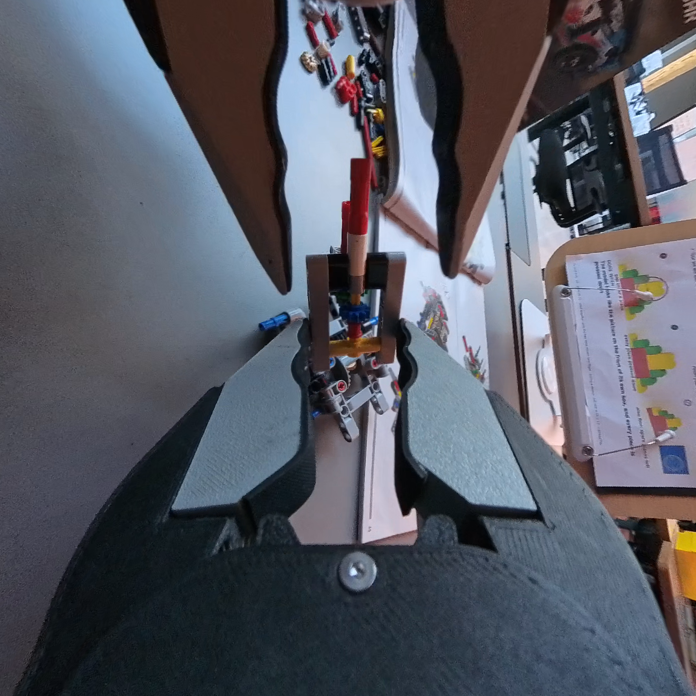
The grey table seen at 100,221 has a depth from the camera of 141 mm.
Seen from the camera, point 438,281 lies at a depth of 317 mm.
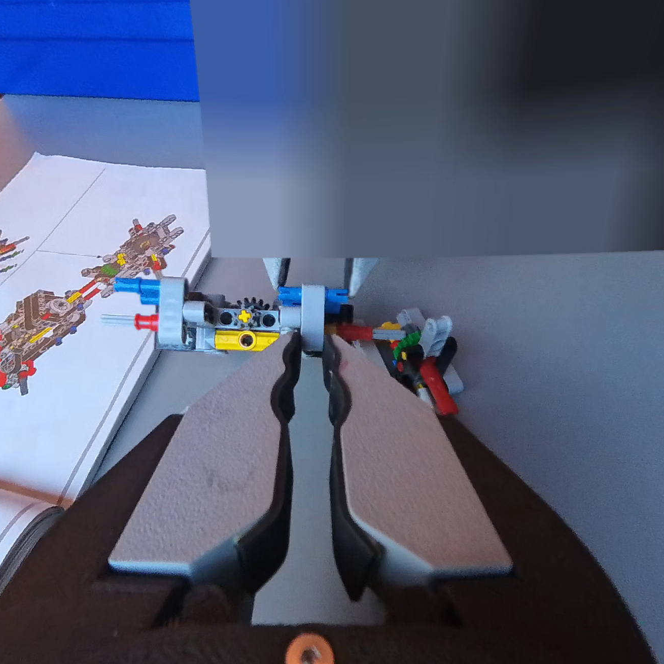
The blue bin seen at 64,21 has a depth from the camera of 375 mm.
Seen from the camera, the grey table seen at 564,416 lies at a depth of 192 mm.
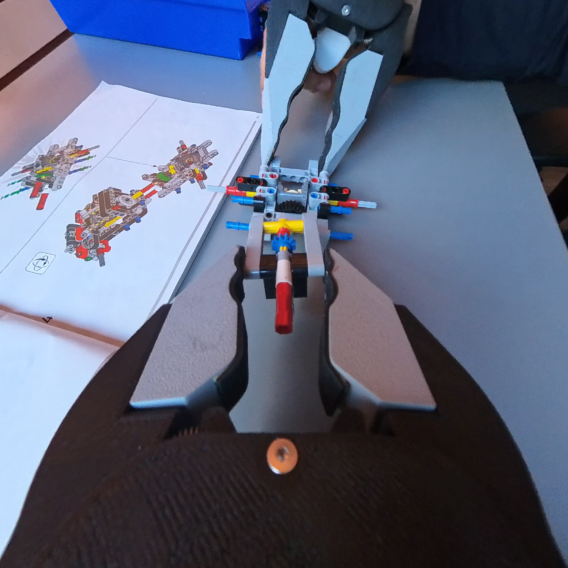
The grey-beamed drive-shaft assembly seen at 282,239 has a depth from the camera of 140 mm.
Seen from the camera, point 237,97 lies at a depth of 288 mm.
